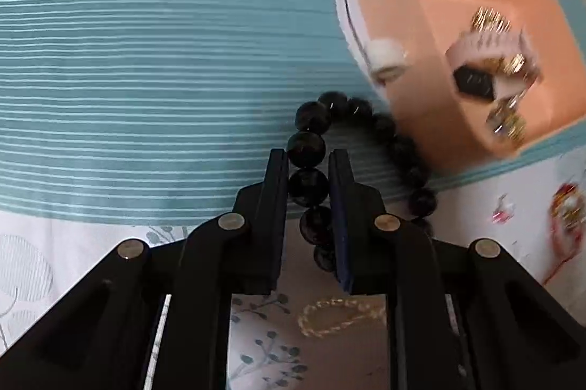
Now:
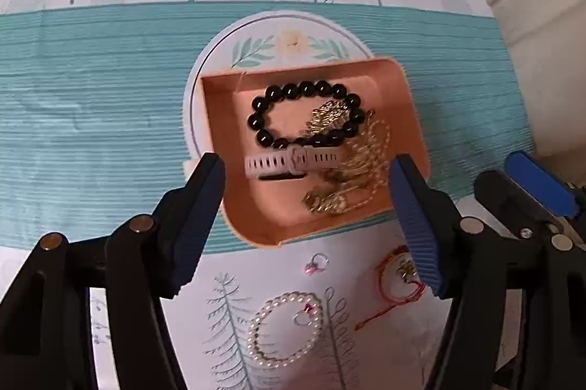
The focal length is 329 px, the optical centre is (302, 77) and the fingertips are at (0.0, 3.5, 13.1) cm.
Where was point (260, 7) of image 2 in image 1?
out of view
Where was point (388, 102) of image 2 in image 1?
[534, 23]
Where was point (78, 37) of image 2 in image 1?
out of view
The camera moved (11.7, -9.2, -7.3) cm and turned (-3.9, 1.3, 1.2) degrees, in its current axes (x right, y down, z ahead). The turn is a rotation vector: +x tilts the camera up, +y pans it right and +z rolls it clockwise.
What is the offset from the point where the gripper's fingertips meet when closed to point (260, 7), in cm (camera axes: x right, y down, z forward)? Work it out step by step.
Same point in image 1: out of view, so can't triangulate
Estimated depth ≈ 32.3 cm
Right of the camera = (x - centre x) * depth / focal length = (260 - 302) * 32.3 / 329 = -4.1 cm
Down from the camera = (y - centre y) * depth / focal length = (7 - 77) * 32.3 / 329 = -6.9 cm
From the fingertips = (right, down, depth) - fingertips = (-4.1, -6.9, 32.3) - (0.0, 3.5, 13.1) = (-4.1, -10.4, 19.2) cm
Between the fingers? no
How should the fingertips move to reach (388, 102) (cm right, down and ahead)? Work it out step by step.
Same point in image 1: (534, 23)
Lens distortion: too large to triangulate
Estimated depth ≈ 31.2 cm
Right of the camera ≈ 8.4 cm
Down from the camera ≈ 2.4 cm
From the fingertips = (right, down, depth) - fingertips = (8.4, 2.4, 31.2) - (0.0, 3.5, 13.1) = (8.4, -1.1, 18.1) cm
Between the fingers? no
